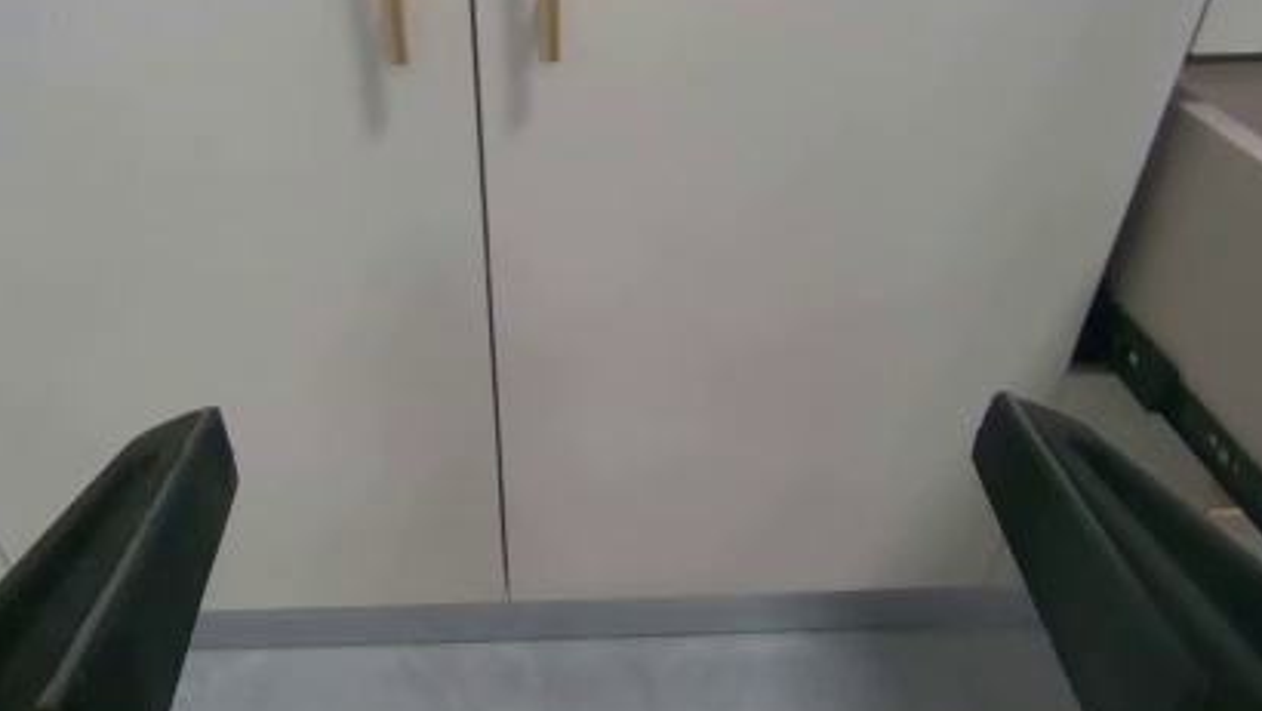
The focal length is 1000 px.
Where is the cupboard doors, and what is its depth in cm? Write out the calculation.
Location: (789, 223)
Opposite edges: (494, 255), (1100, 255)
Size in the image = 1100 − 494 = 606 px
Real size ≈ 40.9 cm
Distance from the camera = focal length × real size / size in the image = 1000 × 40.9 / 606 = 67.5 cm
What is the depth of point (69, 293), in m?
0.651
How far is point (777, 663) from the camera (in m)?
0.949
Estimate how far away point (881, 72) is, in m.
0.581
